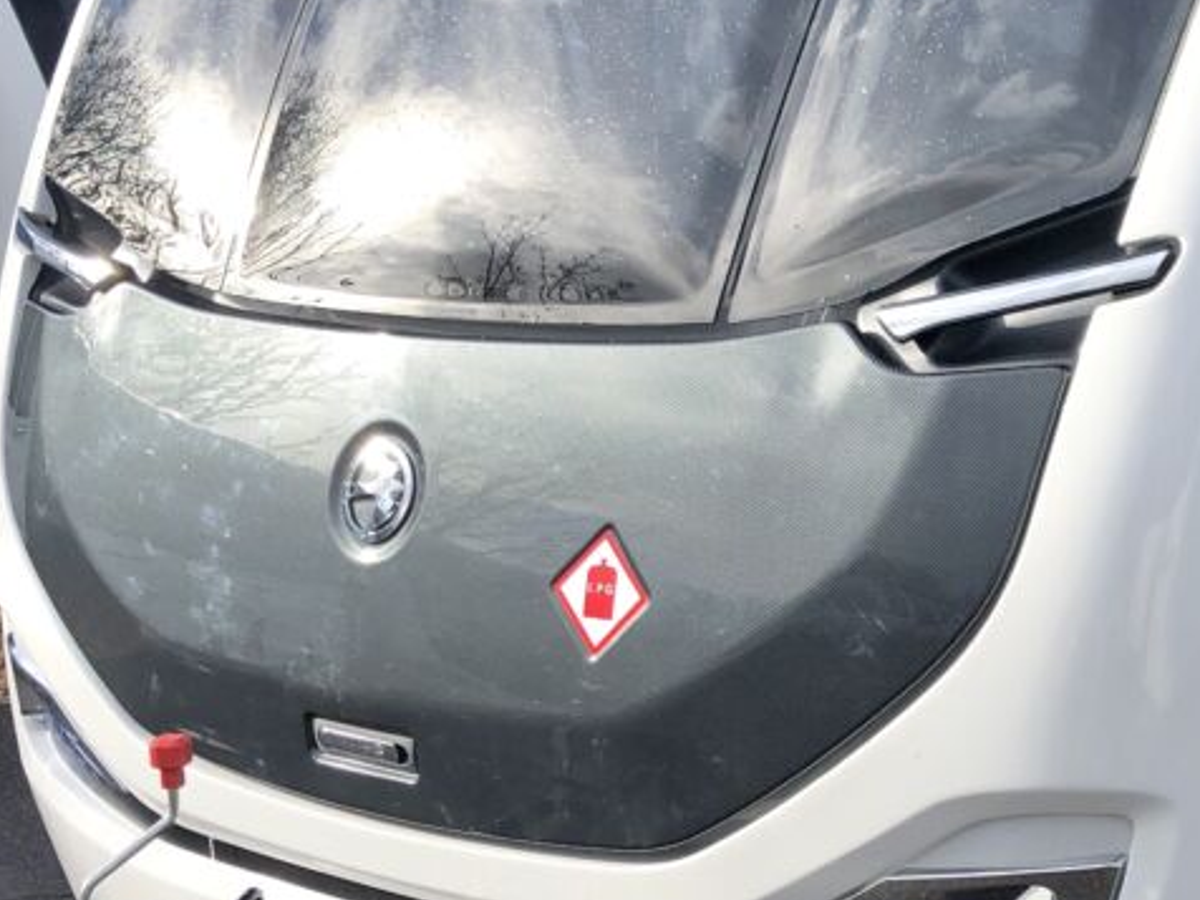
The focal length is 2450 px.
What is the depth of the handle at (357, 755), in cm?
291.0
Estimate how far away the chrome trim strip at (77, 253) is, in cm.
348.4
